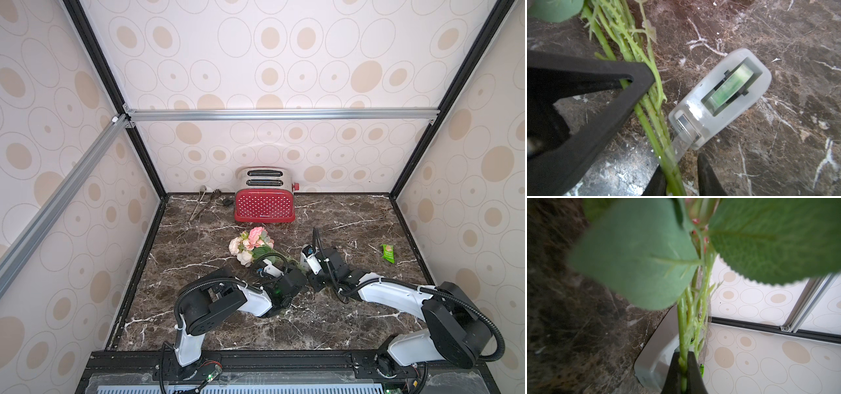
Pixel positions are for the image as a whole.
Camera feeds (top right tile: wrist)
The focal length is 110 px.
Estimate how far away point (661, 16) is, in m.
0.180
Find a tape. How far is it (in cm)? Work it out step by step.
Position in the image: (761, 88)
Edges: (694, 87), (730, 123)
Size in the image = √((730 - 694)² + (123 - 87)²) = 51 px
True size ≈ 5.1 cm
Depth = focal length · true size / size in the image = 110 · 5.1 / 51 = 11.0 cm
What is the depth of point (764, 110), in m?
0.158
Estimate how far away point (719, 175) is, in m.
0.136
